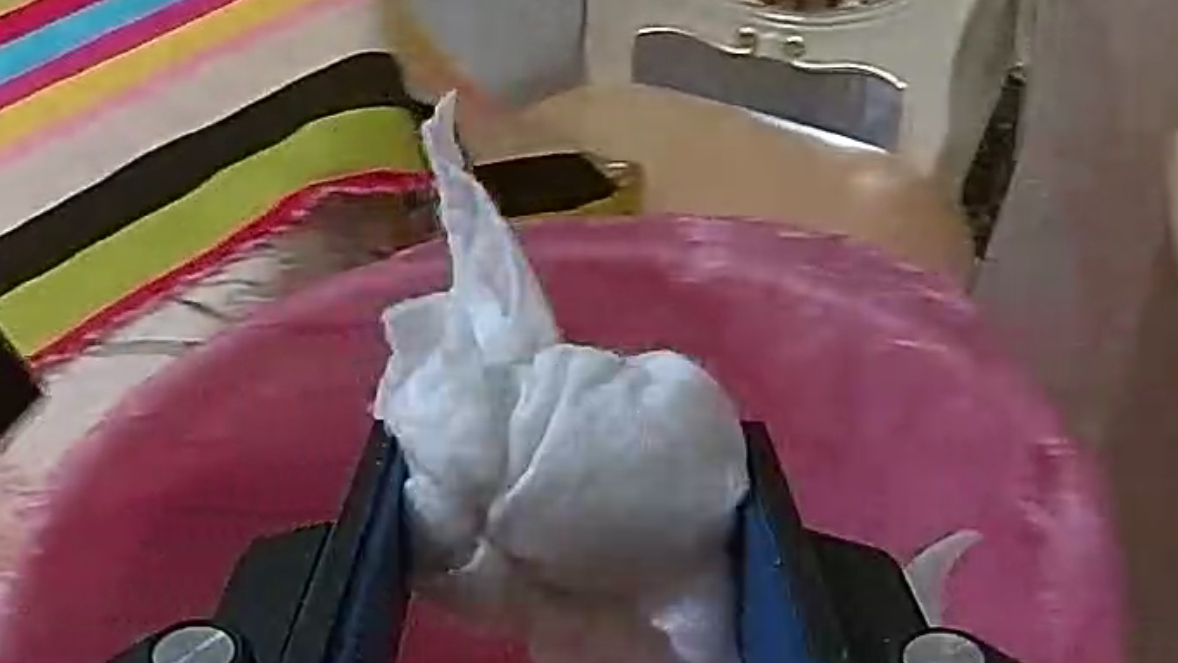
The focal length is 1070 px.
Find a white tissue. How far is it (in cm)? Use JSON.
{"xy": [570, 492], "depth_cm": 10.2}
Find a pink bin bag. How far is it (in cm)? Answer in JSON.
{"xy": [905, 430], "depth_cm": 25.2}
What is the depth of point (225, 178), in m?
0.378
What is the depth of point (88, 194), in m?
0.383
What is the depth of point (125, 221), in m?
0.360
